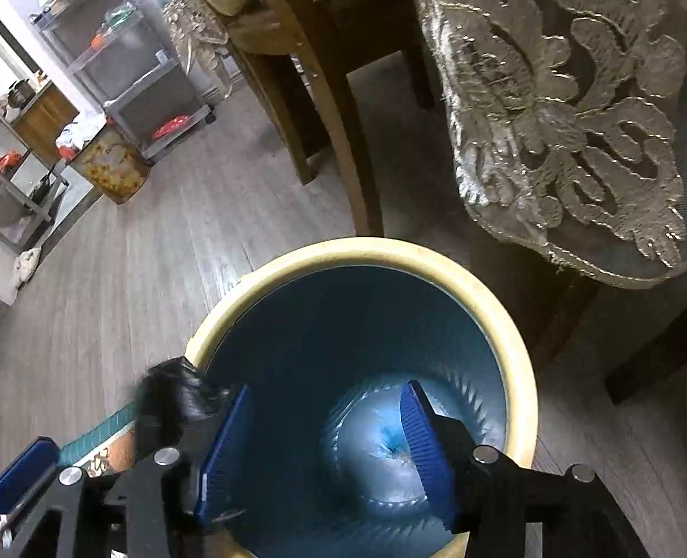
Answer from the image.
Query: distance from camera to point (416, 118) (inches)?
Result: 29.8 in
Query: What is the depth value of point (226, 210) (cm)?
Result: 78.9 cm
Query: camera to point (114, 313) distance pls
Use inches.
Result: 29.5 in
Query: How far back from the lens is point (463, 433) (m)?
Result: 0.084 m
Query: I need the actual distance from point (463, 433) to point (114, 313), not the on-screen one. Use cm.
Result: 92.1 cm
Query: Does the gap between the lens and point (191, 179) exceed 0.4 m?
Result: yes
